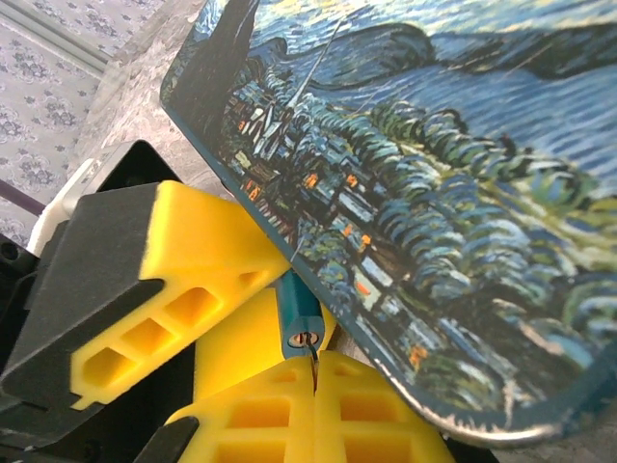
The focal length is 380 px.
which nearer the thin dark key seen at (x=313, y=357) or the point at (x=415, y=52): The point at (x=415, y=52).
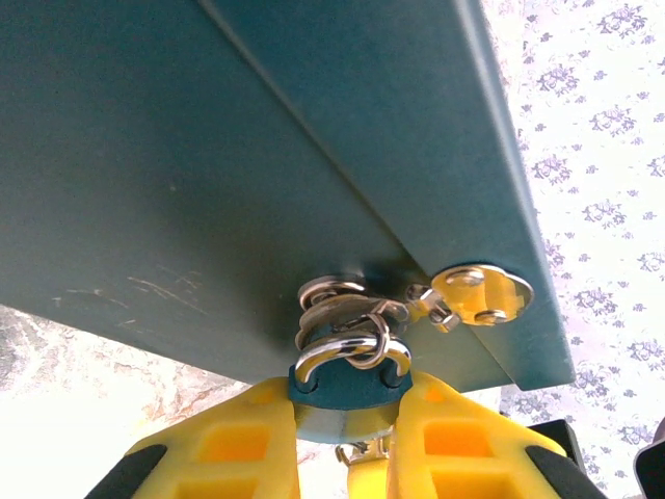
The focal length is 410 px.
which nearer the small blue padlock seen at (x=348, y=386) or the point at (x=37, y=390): The small blue padlock seen at (x=348, y=386).
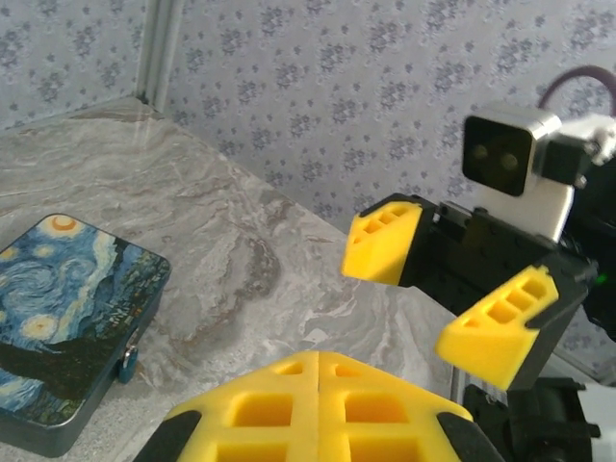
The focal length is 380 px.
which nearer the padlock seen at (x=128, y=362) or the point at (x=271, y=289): The padlock seen at (x=128, y=362).
